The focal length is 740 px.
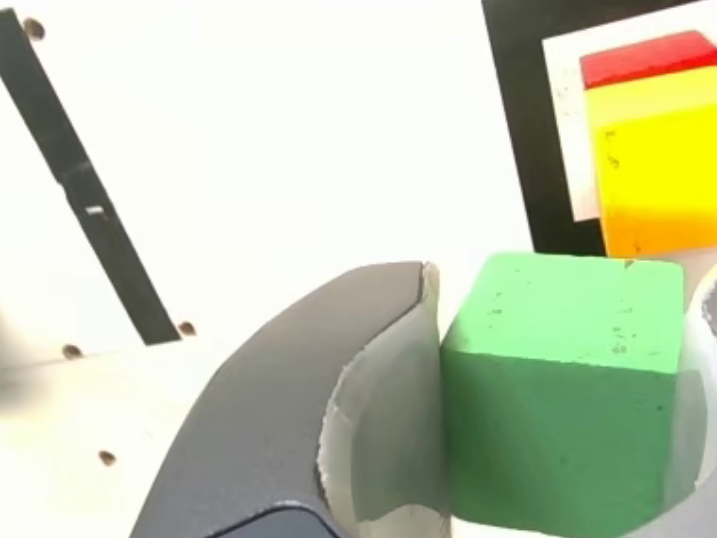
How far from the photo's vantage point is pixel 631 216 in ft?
0.660

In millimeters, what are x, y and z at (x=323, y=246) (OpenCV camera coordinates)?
(-14, -9, 317)

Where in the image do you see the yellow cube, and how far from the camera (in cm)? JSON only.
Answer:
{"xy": [670, 163], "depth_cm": 19.2}

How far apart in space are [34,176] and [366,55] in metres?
0.155

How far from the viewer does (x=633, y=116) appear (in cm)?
19.1

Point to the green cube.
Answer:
(563, 391)

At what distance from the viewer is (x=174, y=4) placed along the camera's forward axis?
287mm

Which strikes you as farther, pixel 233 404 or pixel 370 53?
pixel 370 53

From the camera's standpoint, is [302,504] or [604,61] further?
[604,61]

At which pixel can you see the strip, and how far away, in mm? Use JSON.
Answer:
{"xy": [72, 172], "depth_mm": 327}

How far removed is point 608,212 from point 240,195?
0.537ft

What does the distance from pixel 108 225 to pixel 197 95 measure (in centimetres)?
7.6

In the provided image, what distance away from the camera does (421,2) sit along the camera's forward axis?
267mm

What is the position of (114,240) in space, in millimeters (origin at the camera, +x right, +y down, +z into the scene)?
(-106, -11, 338)

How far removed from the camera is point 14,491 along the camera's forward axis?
0.428 m

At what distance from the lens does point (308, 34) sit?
28.1 cm

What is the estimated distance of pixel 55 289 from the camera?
35.7cm

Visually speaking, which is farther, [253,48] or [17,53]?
[17,53]

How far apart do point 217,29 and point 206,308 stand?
122 mm

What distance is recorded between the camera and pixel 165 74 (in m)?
0.299
